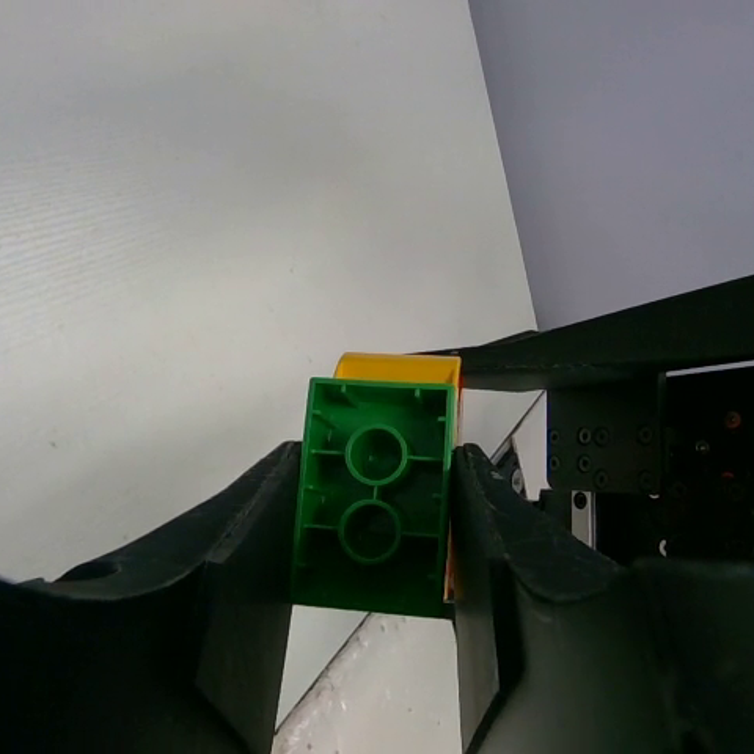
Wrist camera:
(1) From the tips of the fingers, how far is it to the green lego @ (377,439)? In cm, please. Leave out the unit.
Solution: 1.7
